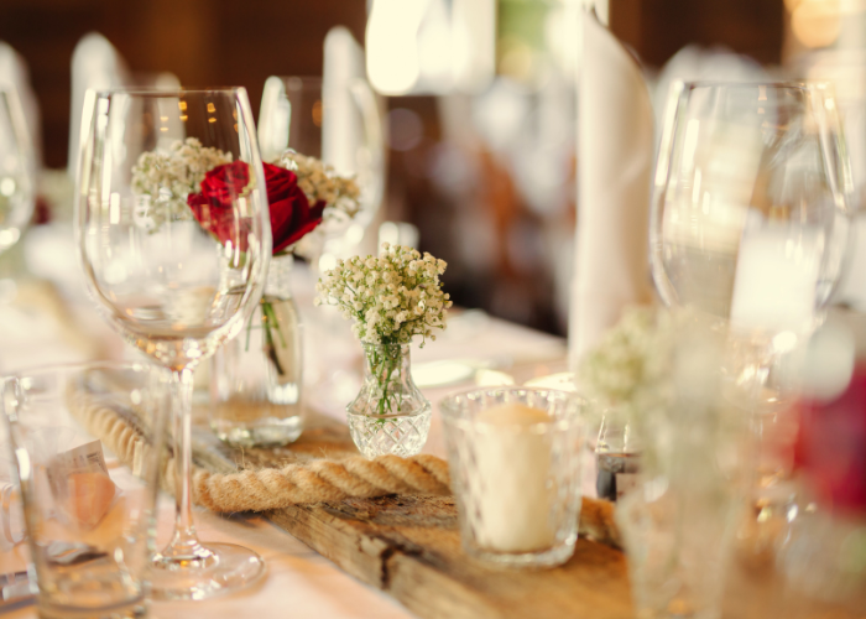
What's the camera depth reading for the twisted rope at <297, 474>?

72.1 centimetres

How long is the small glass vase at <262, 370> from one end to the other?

11.3 centimetres

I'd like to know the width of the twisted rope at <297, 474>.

2.1 centimetres

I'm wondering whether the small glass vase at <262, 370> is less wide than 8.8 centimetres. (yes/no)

Yes

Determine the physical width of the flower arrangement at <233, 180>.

10.8 centimetres

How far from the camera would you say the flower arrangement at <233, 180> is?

68.0 centimetres

